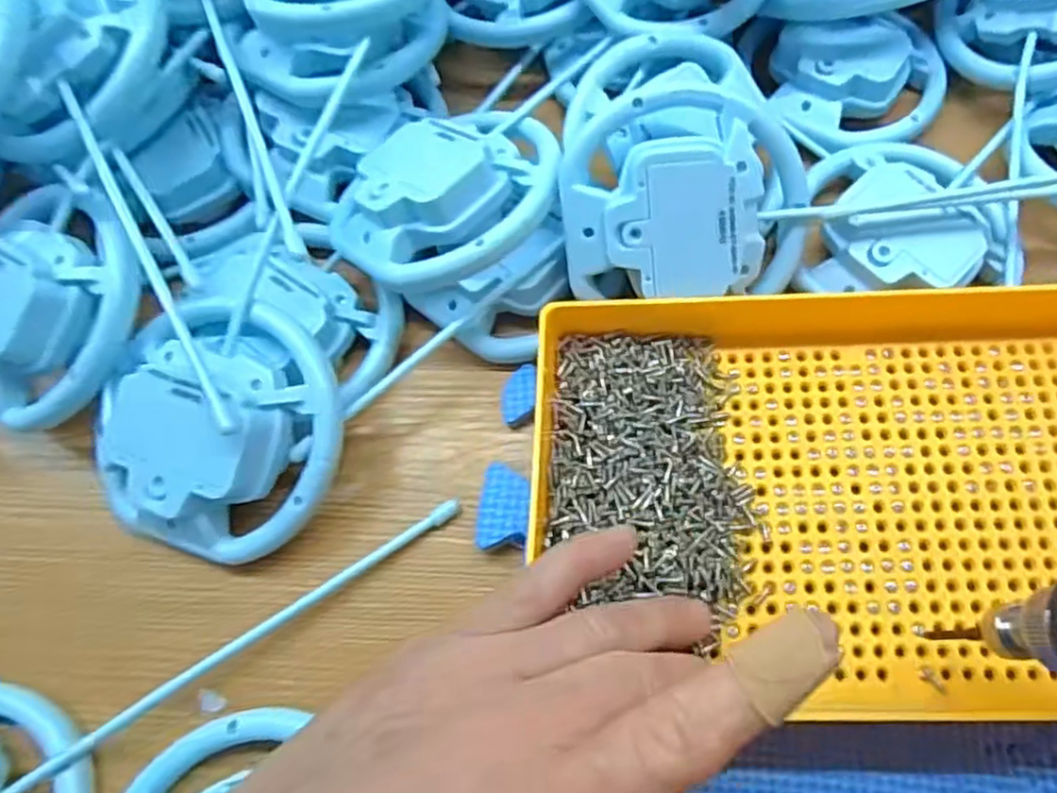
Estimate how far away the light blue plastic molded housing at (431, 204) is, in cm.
29.4
